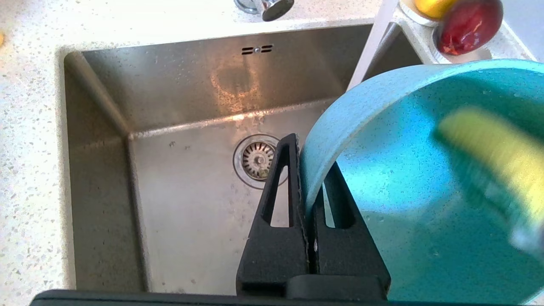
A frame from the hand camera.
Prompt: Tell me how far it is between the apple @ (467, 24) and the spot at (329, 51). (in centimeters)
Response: 18.2

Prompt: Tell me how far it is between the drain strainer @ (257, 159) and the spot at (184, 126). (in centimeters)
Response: 14.4

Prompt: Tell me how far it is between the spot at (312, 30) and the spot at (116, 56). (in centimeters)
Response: 26.0

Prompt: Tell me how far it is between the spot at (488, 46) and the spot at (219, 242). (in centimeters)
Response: 54.8

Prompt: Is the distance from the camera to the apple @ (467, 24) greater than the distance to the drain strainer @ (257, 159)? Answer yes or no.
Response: no

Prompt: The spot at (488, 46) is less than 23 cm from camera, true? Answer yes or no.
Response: no

